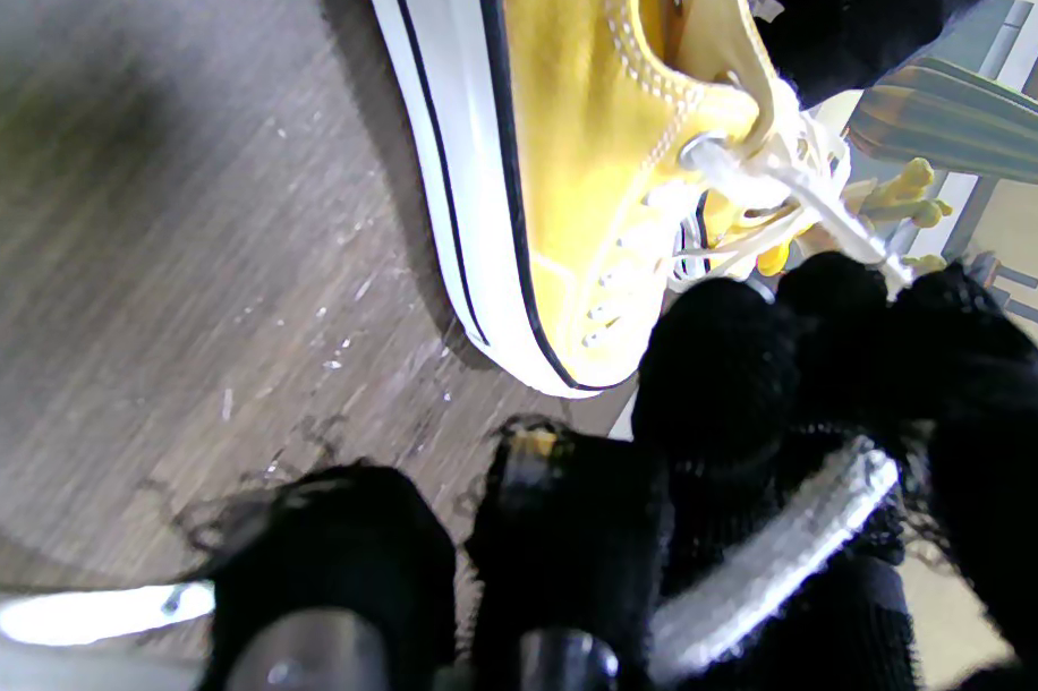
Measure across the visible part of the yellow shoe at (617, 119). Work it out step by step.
Real size: about 9.0 cm
Endpoints: (425, 189), (769, 65)
Size in the image = sqrt((769 - 425)^2 + (189 - 65)^2) = 366 px
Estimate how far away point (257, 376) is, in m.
0.15
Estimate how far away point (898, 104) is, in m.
0.60
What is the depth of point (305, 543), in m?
0.06
